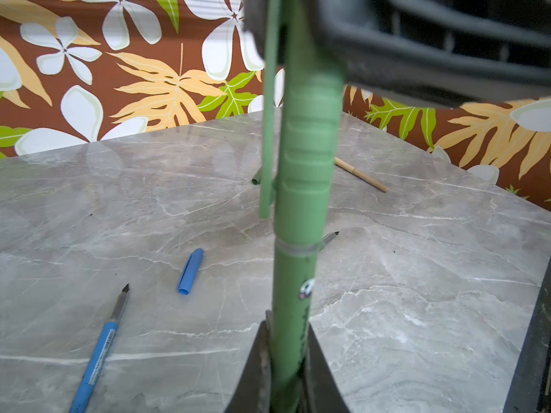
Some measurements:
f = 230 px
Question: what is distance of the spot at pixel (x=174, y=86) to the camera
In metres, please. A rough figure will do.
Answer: 0.54 m

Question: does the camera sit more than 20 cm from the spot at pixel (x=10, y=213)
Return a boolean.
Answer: True

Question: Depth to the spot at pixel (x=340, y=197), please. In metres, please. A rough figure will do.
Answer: 0.44 m

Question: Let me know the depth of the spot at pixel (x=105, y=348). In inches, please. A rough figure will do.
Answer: 9 in

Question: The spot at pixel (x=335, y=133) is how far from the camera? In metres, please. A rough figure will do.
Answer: 0.05 m

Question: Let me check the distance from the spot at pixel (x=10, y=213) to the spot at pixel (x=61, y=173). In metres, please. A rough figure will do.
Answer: 0.10 m

